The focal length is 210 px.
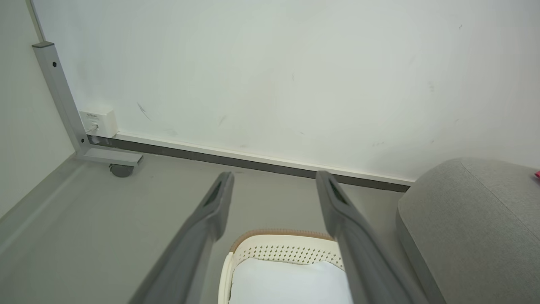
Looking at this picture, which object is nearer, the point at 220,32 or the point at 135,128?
the point at 220,32

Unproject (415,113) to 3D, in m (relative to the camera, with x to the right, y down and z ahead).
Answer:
(0.486, -0.160, 0.674)

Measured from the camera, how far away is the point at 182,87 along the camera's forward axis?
0.639m

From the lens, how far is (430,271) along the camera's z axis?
49.0 centimetres

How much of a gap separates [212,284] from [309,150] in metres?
0.526

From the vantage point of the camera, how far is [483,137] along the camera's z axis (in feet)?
2.355

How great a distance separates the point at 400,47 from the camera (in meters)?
0.559

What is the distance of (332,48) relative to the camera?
567 millimetres

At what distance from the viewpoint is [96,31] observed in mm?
545

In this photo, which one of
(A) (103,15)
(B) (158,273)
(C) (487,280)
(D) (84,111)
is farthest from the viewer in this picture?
(D) (84,111)

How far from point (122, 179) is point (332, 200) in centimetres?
76.8

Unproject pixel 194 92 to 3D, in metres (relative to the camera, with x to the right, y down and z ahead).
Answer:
(-0.239, -0.218, 0.646)

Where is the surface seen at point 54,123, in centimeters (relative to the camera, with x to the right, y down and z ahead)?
(-57.6, -10.2, 52.1)

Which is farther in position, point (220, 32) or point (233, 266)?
point (220, 32)

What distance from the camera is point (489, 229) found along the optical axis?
0.387m

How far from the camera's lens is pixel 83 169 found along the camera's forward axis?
65.8 cm

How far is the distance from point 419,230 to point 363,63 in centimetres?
49.2

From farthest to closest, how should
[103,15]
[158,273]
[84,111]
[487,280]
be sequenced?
1. [84,111]
2. [103,15]
3. [487,280]
4. [158,273]

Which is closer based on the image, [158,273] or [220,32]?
[158,273]

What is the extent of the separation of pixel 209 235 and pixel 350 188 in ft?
2.761

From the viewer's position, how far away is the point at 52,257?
44.6 centimetres

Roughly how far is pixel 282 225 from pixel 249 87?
0.439 metres

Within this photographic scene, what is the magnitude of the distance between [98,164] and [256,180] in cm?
54.9
